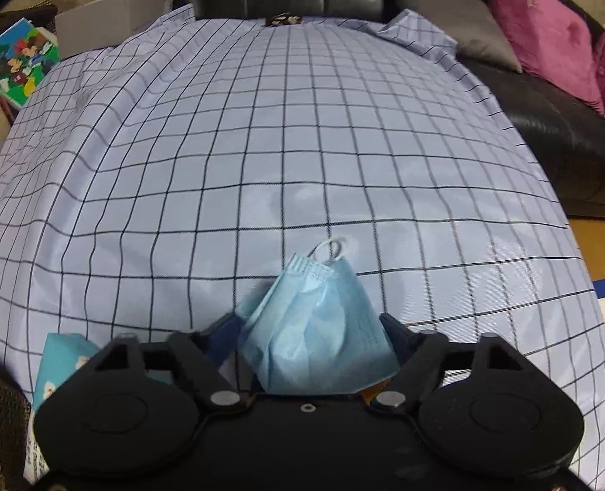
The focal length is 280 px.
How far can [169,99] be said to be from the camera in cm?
29.2

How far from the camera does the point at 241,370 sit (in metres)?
0.151

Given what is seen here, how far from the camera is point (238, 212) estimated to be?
207 mm

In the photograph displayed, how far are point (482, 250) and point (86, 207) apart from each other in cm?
35.2

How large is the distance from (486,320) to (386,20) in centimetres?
96.3

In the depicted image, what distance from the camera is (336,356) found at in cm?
11.1

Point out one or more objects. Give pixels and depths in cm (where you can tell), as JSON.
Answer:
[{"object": "light blue face mask", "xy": [314, 332], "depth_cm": 11.6}, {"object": "black sofa", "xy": [548, 125]}, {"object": "checked cloth", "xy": [303, 151], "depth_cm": 23.9}]

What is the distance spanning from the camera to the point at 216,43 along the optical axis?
1.436 feet

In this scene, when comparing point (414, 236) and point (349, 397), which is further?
point (414, 236)

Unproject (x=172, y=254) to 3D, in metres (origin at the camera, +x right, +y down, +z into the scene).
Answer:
(-0.101, 0.005, 0.191)

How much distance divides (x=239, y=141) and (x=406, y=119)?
18.1 cm

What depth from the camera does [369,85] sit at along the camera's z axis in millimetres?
314

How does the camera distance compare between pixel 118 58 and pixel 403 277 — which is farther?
pixel 118 58

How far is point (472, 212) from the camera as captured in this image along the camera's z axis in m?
0.212

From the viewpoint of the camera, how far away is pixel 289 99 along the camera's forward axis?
283 mm

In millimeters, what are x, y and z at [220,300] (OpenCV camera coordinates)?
(-59, 35, 179)

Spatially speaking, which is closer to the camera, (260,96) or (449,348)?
(449,348)

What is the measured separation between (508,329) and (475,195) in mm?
123
